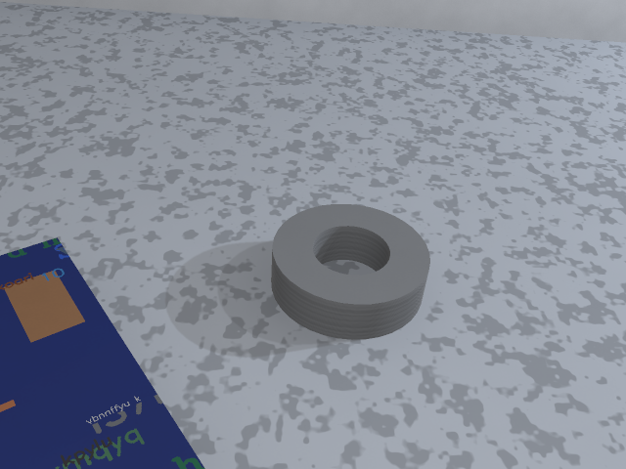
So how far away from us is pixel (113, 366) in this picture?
Its depth is about 21.3 centimetres.

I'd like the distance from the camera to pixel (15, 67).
Close to 42.2 centimetres.

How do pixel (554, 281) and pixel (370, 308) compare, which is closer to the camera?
It looks like pixel (370, 308) is nearer.

